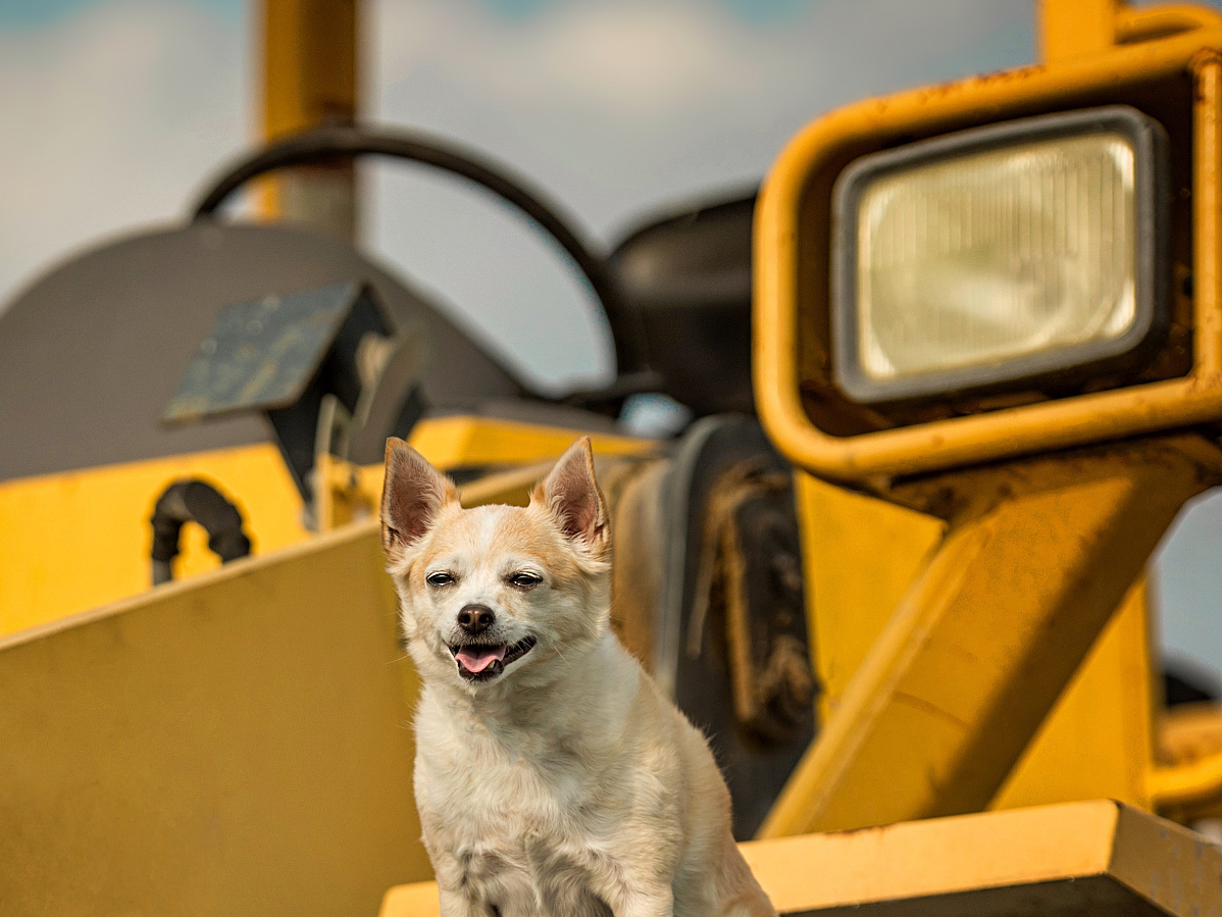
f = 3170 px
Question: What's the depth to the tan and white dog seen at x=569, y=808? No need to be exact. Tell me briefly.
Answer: Approximately 1.6 m.

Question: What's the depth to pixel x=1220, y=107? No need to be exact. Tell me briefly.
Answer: Approximately 1.7 m.

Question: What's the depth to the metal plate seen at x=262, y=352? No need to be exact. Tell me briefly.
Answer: Approximately 2.2 m.

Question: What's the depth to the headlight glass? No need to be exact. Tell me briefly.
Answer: Approximately 1.8 m.

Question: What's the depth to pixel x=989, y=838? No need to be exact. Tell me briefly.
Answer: Approximately 1.6 m.

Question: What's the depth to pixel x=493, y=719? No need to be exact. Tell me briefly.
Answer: Approximately 1.7 m.

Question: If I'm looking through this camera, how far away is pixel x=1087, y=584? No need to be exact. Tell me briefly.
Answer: Maybe 1.9 m.

